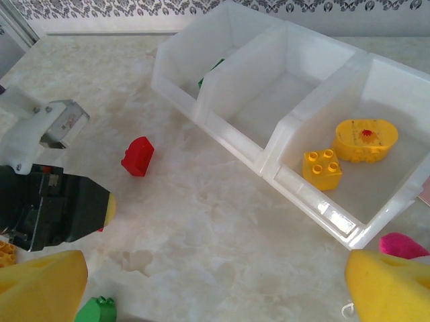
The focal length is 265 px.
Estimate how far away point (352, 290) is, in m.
0.092
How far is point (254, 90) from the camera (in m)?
0.384
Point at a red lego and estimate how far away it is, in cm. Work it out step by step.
Pixel: (137, 156)
Edges: (131, 174), (145, 136)
Apparent size = √((145 - 131)² + (174 - 136)²) = 40 px
Actual size ≈ 5.5 cm
Depth = focal length × actual size / apparent size = 265 × 5.5 / 40 = 36.4 cm
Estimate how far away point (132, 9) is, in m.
0.537
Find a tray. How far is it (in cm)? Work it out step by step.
Pixel: (269, 158)
Edges: (250, 168), (352, 45)
Apparent size = √((352 - 250)² + (168 - 45)²) = 160 px
Actual size ≈ 18.7 cm
Depth = focal length × actual size / apparent size = 265 × 18.7 / 160 = 31.0 cm
